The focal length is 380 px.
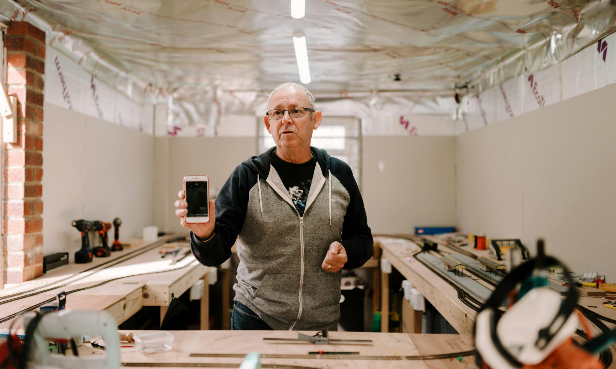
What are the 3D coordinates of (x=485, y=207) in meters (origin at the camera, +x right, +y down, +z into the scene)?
(1.60, 0.20, 3.37)

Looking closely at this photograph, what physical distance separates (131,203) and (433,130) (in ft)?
10.4

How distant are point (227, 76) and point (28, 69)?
1.75 m

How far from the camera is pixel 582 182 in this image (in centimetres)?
208

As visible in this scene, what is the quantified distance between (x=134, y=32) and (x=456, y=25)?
6.62 feet

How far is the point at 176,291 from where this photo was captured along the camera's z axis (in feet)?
7.09

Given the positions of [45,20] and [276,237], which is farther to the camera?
[45,20]

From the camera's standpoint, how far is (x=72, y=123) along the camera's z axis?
8.30 ft

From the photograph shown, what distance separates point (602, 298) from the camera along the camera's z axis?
1.69 m

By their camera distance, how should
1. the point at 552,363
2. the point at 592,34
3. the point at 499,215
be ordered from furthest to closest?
the point at 499,215 > the point at 592,34 > the point at 552,363

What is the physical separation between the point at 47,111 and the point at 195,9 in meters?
1.10

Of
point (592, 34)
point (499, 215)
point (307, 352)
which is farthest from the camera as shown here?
point (499, 215)

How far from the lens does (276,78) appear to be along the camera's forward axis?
11.8 ft

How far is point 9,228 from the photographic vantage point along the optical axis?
1992mm

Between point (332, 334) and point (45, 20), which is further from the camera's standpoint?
point (45, 20)

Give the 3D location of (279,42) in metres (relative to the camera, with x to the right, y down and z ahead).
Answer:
(-0.20, -0.98, 2.59)

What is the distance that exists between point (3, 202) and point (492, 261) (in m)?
2.77

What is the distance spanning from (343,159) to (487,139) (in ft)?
4.66

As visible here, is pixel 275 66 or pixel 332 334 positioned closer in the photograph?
pixel 332 334

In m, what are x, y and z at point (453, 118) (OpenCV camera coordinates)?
(1.59, -0.72, 4.09)

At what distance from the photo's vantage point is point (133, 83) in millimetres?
3574

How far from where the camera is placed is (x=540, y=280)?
739 mm

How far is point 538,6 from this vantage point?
6.59ft
